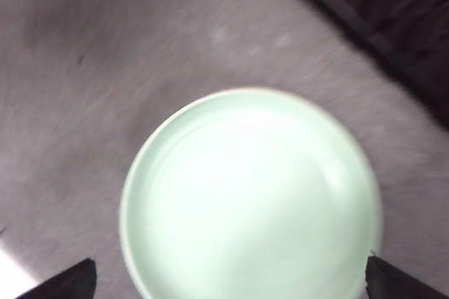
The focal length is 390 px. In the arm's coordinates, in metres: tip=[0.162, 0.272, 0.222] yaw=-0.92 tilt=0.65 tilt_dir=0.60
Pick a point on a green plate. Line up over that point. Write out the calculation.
Green plate: at (251, 211)
Spot straight below the gripper: (220, 281)
Error right in the image: about 0.025 m
Error up in the image: about 0.058 m
Image right, in the arm's axes = (cos(yaw), sin(yaw)) = (cos(-0.92), sin(-0.92)) = (0.606, -0.796)
Image up, in the arm's axes = (-sin(yaw), cos(yaw)) = (0.796, 0.606)
Move = error right * image right + error up * image up = 0.025 * (0.606, -0.796) + 0.058 * (0.796, 0.606) = (0.061, 0.015) m
Goal = tip + move = (0.162, 0.272) + (0.061, 0.015) = (0.223, 0.287) m
Distance to move = sqrt(0.061^2 + 0.015^2) = 0.063 m
Lined up to begin with (within 0.02 m)? 0.063 >= 0.02, so no
